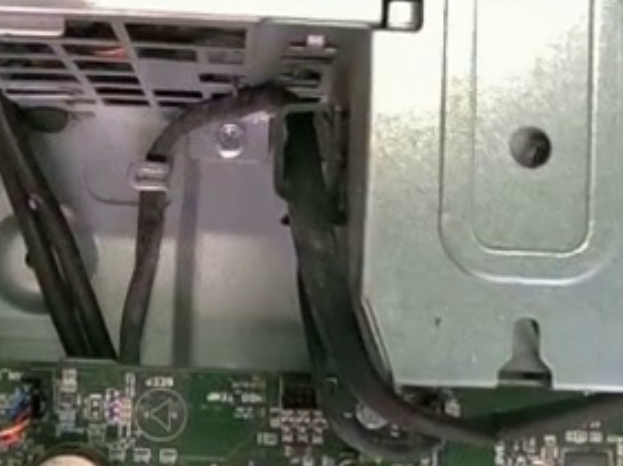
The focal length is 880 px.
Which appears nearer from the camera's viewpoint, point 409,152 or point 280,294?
point 409,152

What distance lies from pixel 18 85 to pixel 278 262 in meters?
0.078

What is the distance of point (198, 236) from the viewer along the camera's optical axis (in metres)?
0.224

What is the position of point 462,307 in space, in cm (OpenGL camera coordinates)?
(2.2, -1.1, -13.2)

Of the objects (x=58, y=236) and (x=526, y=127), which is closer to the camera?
(x=526, y=127)

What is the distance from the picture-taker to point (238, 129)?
222mm

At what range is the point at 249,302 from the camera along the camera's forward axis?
0.224m

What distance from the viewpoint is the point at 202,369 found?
209 millimetres

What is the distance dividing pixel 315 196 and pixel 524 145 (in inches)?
1.30

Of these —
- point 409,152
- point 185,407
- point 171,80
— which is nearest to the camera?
point 409,152

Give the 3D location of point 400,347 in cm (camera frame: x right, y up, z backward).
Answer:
(1.3, -1.7, -13.1)

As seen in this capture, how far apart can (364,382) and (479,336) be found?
0.025 m

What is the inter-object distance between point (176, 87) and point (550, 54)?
86 millimetres

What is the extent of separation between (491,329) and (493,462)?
0.094 metres

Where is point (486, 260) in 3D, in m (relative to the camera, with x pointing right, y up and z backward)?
(0.025, -0.004, -0.132)

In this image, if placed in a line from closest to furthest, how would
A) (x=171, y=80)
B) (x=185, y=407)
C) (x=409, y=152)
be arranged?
1. (x=409, y=152)
2. (x=171, y=80)
3. (x=185, y=407)

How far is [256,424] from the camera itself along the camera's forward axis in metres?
0.209

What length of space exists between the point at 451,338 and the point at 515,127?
1.28 inches

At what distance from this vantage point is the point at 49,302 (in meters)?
0.214

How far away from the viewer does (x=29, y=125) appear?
22.0cm

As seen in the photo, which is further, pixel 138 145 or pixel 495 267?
pixel 138 145

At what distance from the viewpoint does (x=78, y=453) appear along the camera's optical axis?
20.0 centimetres

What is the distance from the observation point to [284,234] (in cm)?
22.6
